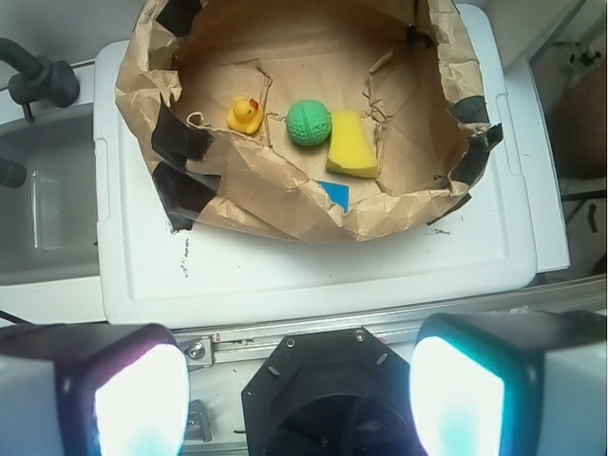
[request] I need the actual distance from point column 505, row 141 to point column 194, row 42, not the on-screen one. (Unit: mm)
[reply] about 316 mm
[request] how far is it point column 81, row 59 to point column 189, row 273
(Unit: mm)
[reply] about 276 mm
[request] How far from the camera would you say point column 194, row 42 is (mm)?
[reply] about 286 mm
